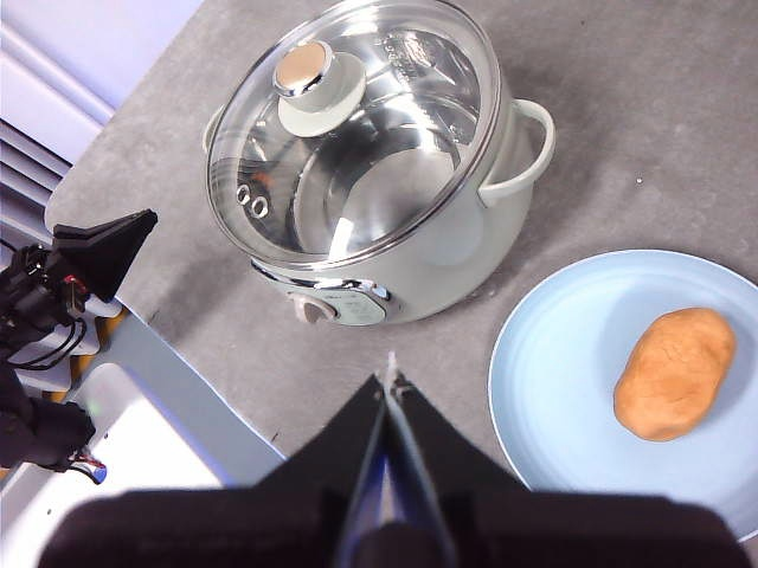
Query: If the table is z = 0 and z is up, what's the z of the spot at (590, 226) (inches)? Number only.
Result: 0.0
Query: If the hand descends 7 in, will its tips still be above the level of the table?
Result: yes
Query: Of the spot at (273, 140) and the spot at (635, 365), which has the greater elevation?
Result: spot at (273, 140)
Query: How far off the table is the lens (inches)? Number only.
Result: 16.3
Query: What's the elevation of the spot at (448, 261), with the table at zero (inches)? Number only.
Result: 3.3
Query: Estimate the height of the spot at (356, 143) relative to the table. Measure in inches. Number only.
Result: 1.7
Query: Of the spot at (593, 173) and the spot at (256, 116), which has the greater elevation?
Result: spot at (256, 116)
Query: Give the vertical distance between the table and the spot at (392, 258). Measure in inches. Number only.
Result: 4.8
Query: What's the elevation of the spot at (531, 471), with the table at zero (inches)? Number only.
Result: 0.6
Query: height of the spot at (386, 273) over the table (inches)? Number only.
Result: 4.3
